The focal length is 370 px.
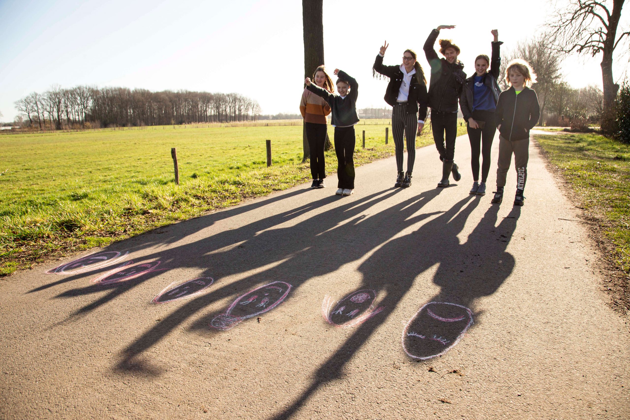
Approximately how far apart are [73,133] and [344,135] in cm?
7775

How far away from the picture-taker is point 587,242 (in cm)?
398

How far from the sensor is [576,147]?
1616 centimetres

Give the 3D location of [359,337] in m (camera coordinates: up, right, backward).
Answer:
(-0.83, 0.29, -2.39)

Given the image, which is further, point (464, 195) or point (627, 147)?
point (627, 147)

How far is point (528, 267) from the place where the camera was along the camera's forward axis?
11.1ft

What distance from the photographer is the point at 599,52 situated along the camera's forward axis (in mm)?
26438

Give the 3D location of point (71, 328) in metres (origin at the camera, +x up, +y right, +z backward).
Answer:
(-0.85, -1.75, -2.62)

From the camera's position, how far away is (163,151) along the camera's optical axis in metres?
27.1

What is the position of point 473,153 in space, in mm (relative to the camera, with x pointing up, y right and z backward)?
(981, 2748, -6336)

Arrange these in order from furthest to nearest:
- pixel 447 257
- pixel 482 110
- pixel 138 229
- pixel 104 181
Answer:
pixel 104 181 → pixel 482 110 → pixel 138 229 → pixel 447 257

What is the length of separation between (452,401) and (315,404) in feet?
2.24

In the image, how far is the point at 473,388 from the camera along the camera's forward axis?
75.3 inches

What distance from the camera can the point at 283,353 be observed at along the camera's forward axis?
225 centimetres

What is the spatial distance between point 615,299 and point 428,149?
12816mm

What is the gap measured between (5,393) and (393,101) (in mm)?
6319

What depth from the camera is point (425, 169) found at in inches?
360

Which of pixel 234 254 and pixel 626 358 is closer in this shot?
pixel 626 358

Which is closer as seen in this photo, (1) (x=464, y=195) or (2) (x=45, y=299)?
(2) (x=45, y=299)

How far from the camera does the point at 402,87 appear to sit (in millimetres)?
6473

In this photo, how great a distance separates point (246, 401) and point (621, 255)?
150 inches

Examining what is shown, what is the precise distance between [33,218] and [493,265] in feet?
20.2

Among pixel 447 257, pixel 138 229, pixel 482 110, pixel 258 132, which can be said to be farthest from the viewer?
pixel 258 132
